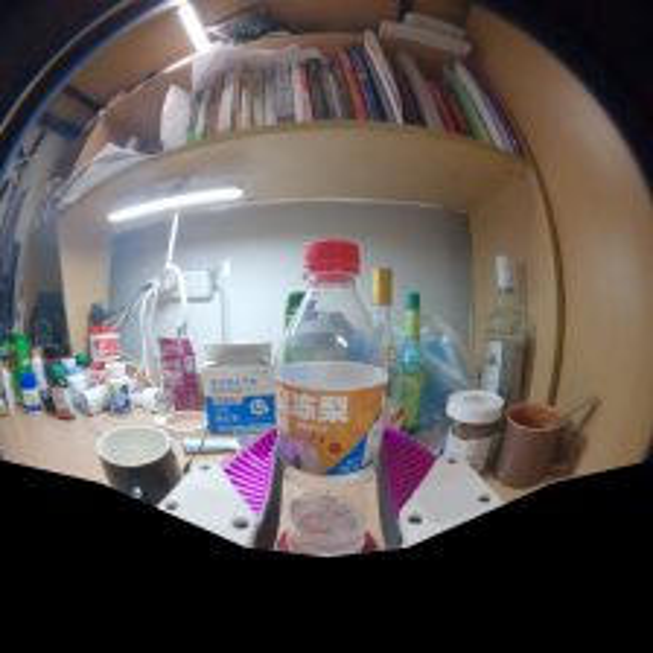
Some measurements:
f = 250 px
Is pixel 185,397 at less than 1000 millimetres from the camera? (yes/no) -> yes
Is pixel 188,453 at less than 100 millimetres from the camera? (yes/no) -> no
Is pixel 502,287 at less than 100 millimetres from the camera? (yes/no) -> no
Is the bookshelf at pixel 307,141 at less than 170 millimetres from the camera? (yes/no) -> no
